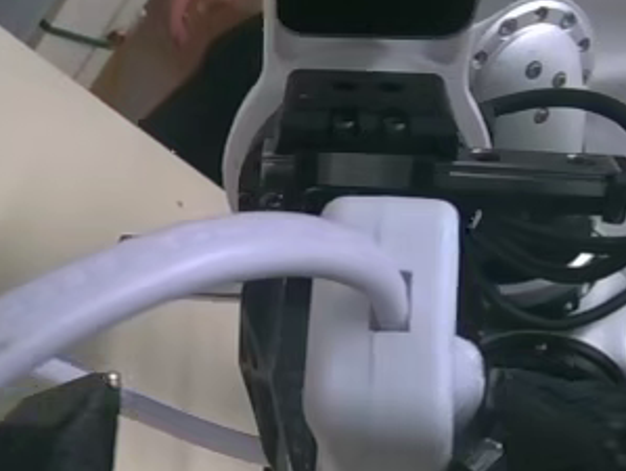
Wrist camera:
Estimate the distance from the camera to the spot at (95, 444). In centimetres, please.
approx. 8.0 cm
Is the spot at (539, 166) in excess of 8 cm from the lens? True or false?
true
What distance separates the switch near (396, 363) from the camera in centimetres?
approx. 9.6 cm
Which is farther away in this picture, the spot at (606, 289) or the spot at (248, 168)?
the spot at (606, 289)
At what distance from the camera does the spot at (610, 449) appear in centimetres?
approx. 7.6 cm
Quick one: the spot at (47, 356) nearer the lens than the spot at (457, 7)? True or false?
true
